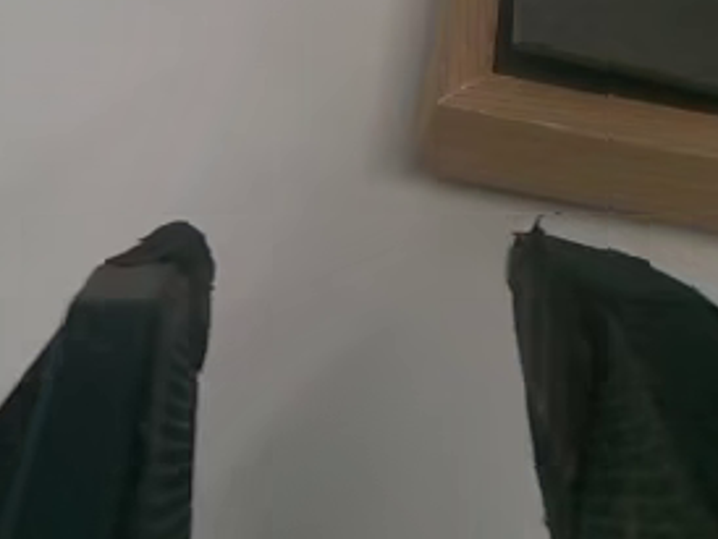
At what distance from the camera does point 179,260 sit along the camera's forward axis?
87 mm

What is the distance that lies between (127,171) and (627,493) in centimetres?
11.2

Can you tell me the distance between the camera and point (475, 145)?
6.47 inches

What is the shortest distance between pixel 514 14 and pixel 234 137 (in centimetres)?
5.0

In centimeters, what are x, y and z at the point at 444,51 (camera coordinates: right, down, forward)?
(1.3, -3.5, 16.4)

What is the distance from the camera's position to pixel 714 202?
0.169 m

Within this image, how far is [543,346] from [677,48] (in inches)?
3.68

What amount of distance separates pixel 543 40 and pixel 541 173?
22 mm

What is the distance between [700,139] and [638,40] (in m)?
0.019

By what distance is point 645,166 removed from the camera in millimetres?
163

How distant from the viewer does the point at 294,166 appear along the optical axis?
172 millimetres

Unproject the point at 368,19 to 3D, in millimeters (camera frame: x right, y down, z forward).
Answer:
(2, -47, 193)

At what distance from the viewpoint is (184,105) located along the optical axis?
176 millimetres

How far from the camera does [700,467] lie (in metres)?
0.067

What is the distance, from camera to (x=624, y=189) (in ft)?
0.556

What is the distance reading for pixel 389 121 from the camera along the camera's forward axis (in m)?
0.181

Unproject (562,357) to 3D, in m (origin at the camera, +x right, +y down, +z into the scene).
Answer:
(0.016, 0.007, 0.086)
